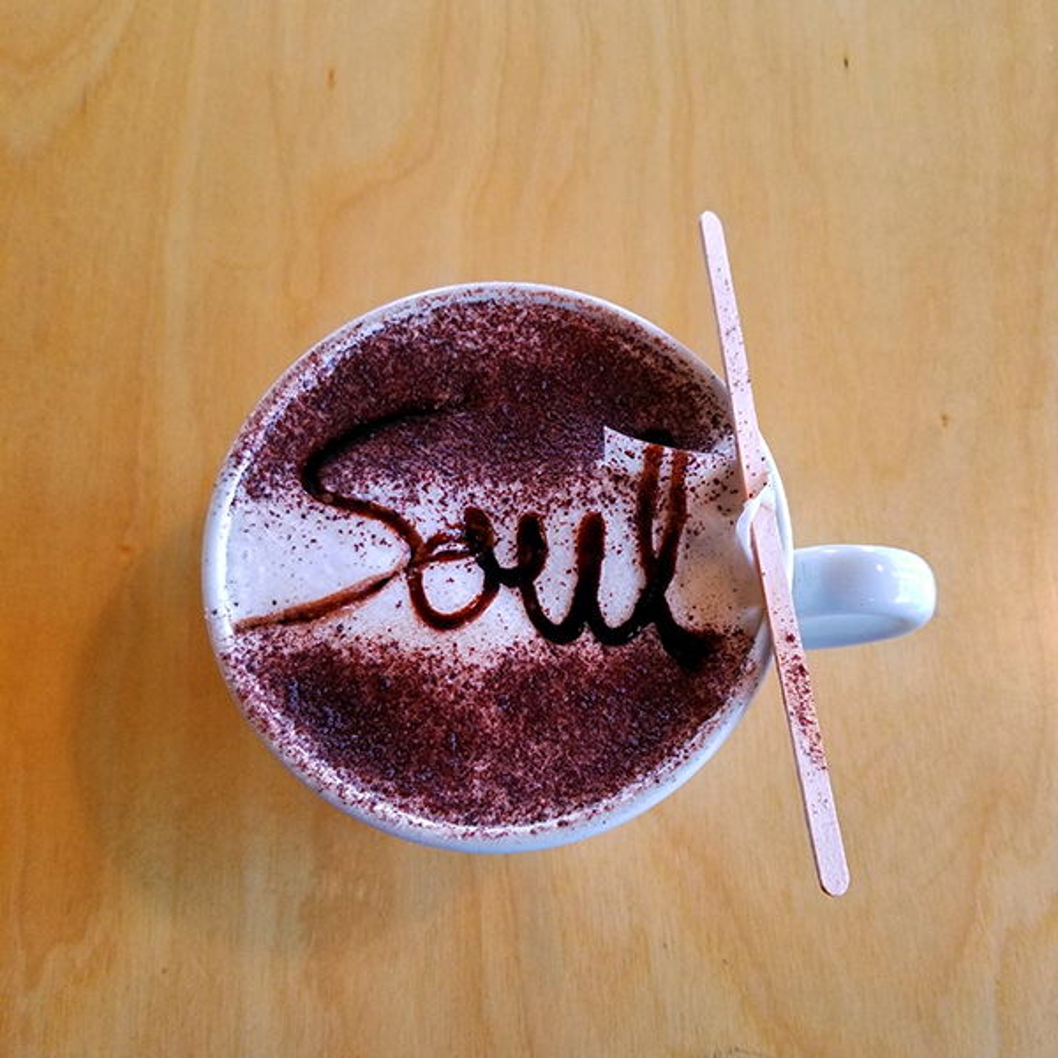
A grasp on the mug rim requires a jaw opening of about 12 cm.
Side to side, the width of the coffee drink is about 11 cm.
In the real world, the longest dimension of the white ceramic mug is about 15 cm.
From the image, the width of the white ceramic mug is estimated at 10 cm.
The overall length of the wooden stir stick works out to 14 cm.
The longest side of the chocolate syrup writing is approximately 9 cm.
